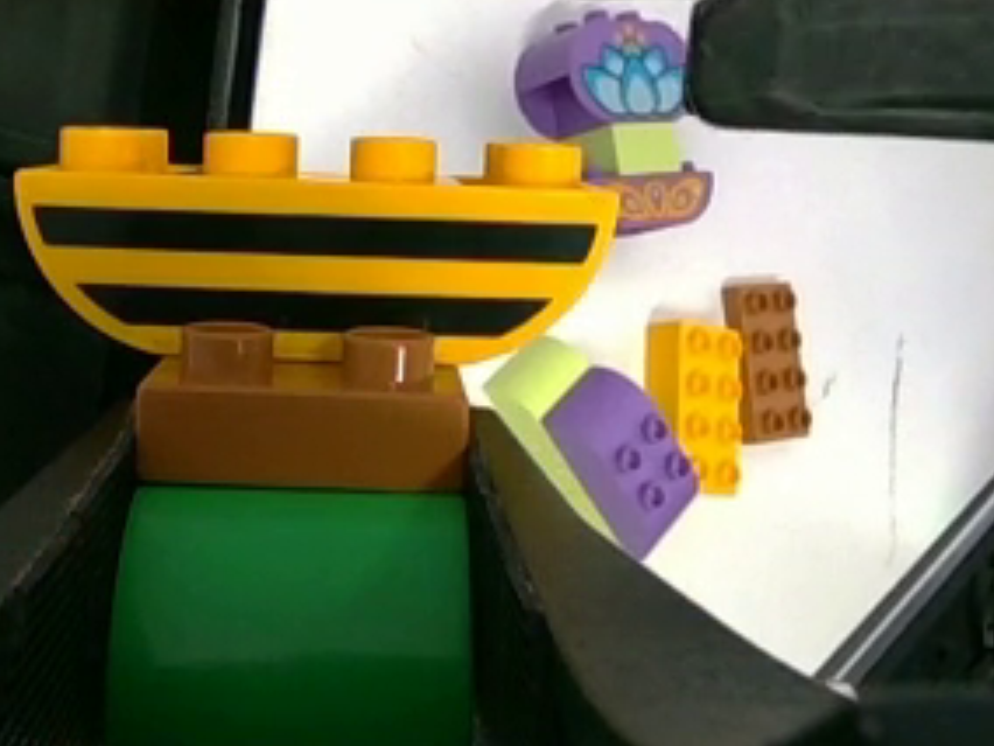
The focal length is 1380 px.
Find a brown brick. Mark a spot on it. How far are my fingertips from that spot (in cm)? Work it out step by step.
Where the fingertips would meet: pixel (304, 428), depth ≈ 14.9 cm
Brown brick: pixel (229, 411), depth ≈ 12.8 cm
Ahead = object depth − fingertip depth = 12.8 − 14.9 = -2.1 cm
Right of the fingertips ≈ -0.6 cm
Down from the fingertips ≈ -0.4 cm
Total distance = √(ahead² + right² + down²) = √((-2.1)² + (-0.6)² + (-0.4)²) = 2.2 cm
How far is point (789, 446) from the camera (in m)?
0.564
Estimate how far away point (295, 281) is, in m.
0.143
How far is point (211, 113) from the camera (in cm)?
39.1
